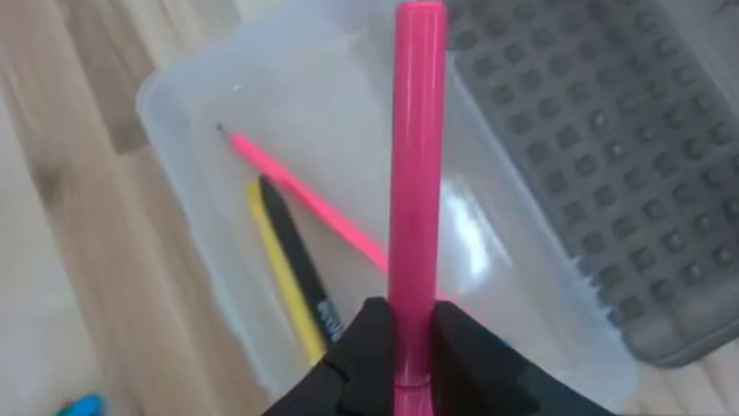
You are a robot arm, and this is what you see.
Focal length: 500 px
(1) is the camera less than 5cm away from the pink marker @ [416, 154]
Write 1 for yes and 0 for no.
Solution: 0
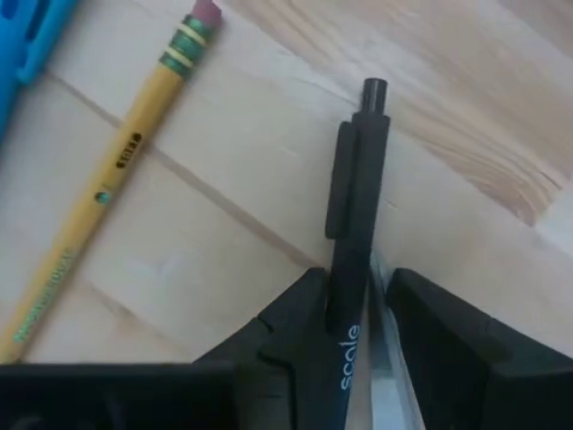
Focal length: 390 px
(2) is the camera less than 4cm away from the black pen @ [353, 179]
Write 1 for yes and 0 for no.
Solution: 0
